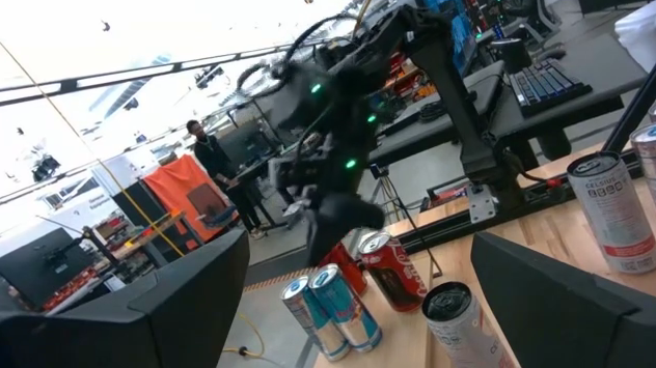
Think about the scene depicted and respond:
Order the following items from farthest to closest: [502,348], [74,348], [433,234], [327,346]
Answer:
[433,234] > [327,346] > [502,348] > [74,348]

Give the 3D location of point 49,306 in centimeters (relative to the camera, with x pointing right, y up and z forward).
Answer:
(-205.5, -90.3, 246.5)

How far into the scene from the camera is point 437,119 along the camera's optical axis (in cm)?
110.5

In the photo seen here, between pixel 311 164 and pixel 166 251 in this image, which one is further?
pixel 166 251

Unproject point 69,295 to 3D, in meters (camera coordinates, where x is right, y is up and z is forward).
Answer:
(-2.039, -0.883, 2.630)

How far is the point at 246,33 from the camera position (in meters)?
4.681

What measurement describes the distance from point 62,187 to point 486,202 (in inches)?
186.04

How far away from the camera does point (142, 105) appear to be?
15.129 feet

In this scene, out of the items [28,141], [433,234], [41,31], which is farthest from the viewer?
[28,141]

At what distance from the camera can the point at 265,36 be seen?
4808mm

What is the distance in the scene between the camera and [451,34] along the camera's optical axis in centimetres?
55.8

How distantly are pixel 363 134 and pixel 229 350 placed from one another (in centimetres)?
271.8

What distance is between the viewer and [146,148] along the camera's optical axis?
4.620 metres

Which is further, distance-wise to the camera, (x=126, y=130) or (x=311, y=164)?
(x=126, y=130)

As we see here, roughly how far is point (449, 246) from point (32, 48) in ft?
13.275

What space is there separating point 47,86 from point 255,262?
2605 mm

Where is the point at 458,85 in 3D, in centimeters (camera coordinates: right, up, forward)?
(22.9, 17.3, 58.7)

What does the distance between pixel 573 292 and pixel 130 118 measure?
208.18 inches

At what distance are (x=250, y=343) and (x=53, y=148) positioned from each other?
136.44 inches

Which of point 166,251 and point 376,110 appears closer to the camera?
point 376,110

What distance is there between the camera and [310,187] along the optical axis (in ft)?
1.265

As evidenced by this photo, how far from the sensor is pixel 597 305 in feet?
0.202

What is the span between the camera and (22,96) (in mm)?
2418
